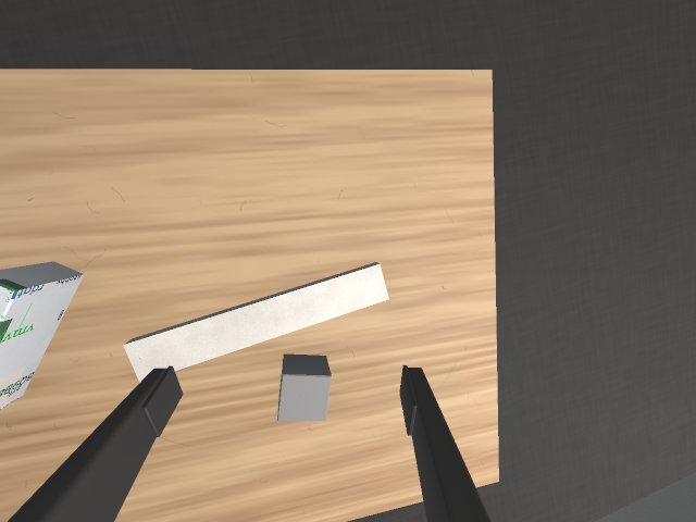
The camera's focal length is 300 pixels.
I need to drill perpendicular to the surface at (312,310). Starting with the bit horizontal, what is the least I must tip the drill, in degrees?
around 90 degrees

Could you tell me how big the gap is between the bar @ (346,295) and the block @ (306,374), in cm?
around 1.5 cm

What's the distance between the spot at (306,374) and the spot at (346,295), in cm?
around 5.2 cm

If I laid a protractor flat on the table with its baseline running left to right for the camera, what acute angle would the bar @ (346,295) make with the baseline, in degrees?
around 16 degrees

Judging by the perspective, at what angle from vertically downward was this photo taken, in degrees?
around 13 degrees

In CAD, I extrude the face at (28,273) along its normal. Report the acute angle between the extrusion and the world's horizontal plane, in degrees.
around 0 degrees

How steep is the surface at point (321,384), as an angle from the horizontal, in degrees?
around 0 degrees

